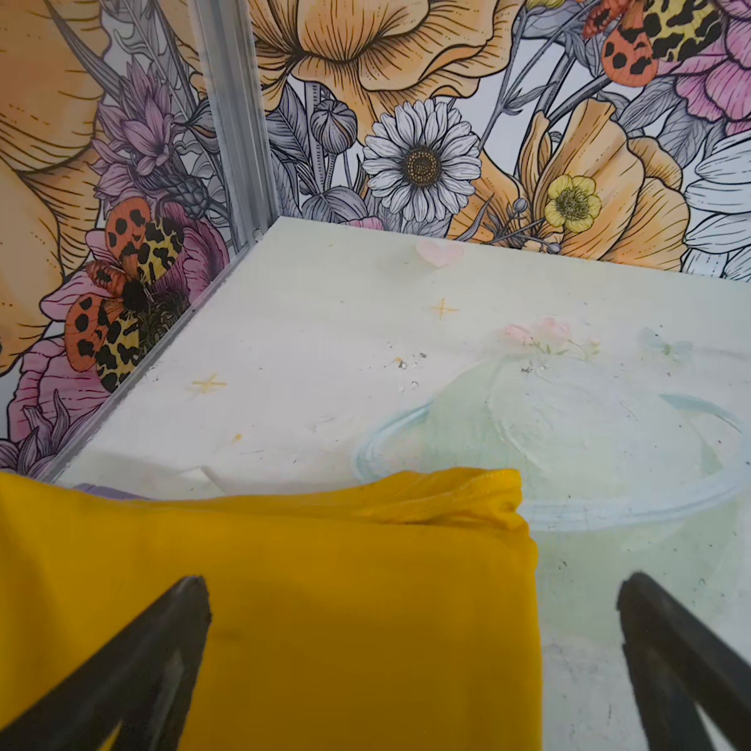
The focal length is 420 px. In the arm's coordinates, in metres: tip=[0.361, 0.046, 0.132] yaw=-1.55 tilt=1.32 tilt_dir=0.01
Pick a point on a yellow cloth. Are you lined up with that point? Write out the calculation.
Yellow cloth: at (374, 643)
Where the gripper would land if lowered straight down: (401, 689)
Gap right in the picture ≈ -0.009 m
Gap up in the picture ≈ 0.012 m
Picture right, in the arm's axes = (cos(yaw), sin(yaw)) = (cos(-1.55), sin(-1.55)) = (0.021, -1.000)
Picture up, in the arm's axes = (-sin(yaw), cos(yaw)) = (1.000, 0.021)
Move = gap right · picture right + gap up · picture up = -0.009 · (0.021, -1.000) + 0.012 · (1.000, 0.021) = (0.012, 0.009) m
Target = tip + move = (0.361, 0.046) + (0.012, 0.009) = (0.373, 0.055) m
Distance to move = √(0.012² + 0.009²) = 0.015 m
Lined up (within 0.02 m)? 0.015 < 0.02, so yes
